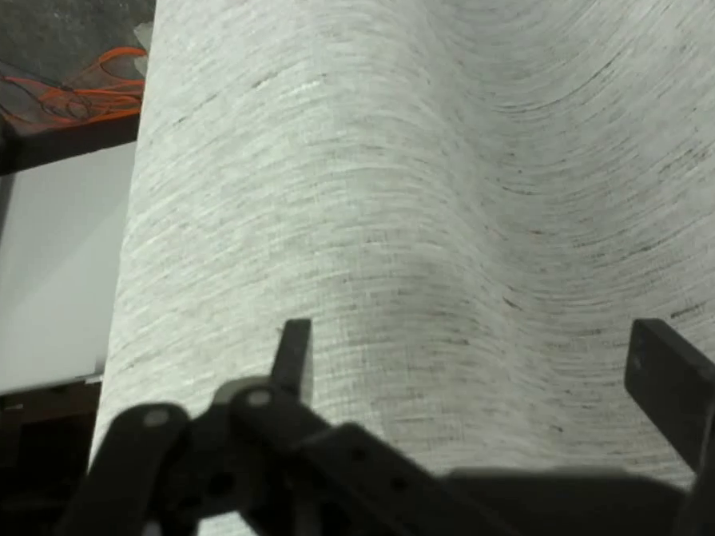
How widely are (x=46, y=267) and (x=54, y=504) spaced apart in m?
0.832

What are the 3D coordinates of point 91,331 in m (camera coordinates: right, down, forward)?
(-0.839, 0.201, 1.846)

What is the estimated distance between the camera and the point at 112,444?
0.101m

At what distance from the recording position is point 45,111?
2164 mm

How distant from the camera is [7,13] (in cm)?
176.4

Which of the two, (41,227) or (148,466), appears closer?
(148,466)

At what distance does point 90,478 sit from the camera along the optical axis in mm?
93

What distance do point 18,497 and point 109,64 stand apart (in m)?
1.376

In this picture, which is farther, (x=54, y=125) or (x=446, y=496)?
(x=54, y=125)

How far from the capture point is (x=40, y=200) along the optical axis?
221.5 cm

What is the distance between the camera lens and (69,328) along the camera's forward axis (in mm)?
1877

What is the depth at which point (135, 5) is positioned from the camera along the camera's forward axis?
5.806 feet

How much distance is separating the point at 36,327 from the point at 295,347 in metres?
2.066

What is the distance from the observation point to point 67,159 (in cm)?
229.5

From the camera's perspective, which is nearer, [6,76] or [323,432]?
[323,432]

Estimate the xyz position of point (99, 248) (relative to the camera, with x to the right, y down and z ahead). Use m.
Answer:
(-0.889, -0.066, 2.015)

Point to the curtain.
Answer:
(360, 173)

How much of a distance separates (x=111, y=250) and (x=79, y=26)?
0.718 metres
